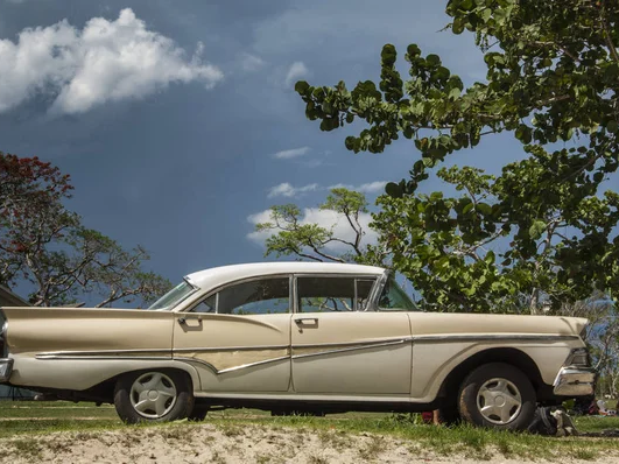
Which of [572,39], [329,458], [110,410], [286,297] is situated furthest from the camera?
[110,410]

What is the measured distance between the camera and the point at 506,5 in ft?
28.2

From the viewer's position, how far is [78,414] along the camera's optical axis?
61.9 ft

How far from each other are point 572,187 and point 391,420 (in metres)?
5.01

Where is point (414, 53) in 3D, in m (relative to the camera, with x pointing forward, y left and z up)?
(9.35, -1.25, 2.12)

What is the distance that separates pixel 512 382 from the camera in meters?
7.74

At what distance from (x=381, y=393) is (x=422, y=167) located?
2.77m

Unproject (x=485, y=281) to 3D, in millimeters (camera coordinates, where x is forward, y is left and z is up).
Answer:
(13233, -2964, -834)

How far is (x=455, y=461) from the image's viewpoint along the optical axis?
6761 mm

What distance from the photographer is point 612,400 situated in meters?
54.3

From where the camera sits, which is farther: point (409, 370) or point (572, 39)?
point (572, 39)

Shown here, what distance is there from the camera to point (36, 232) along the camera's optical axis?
38544 millimetres

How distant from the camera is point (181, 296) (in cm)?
793

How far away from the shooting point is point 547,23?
31.1 feet

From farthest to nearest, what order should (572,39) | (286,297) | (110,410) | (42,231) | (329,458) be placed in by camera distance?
(42,231), (110,410), (572,39), (286,297), (329,458)

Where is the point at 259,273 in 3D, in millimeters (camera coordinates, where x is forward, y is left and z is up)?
(7971, 506, -418)

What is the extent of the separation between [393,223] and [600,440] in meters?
18.3

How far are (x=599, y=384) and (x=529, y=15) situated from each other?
5965cm

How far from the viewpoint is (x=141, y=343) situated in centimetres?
756

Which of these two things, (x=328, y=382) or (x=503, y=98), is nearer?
(x=328, y=382)

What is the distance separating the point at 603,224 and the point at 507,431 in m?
5.05

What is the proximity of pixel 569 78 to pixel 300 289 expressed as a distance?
4422 millimetres

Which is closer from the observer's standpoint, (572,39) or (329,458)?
(329,458)
